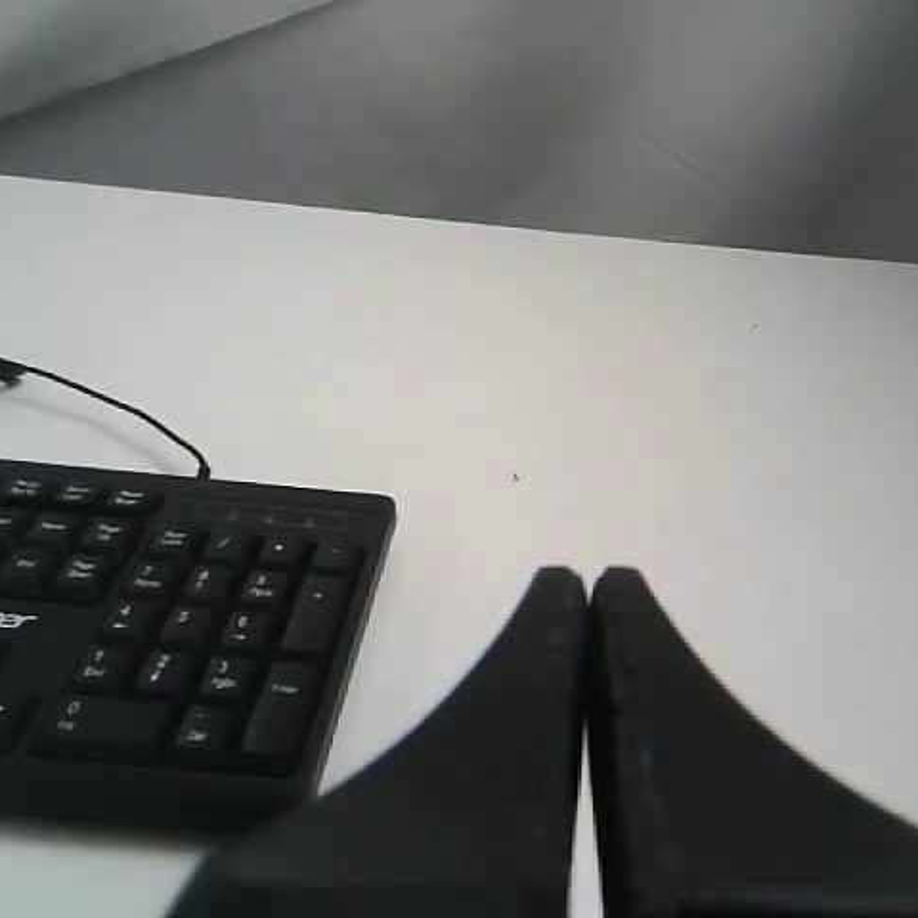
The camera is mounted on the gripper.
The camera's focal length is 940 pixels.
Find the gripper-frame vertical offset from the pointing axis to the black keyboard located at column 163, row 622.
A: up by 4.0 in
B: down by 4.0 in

B

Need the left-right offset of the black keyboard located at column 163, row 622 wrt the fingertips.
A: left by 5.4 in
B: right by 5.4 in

A

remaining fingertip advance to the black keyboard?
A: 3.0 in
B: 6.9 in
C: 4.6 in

B

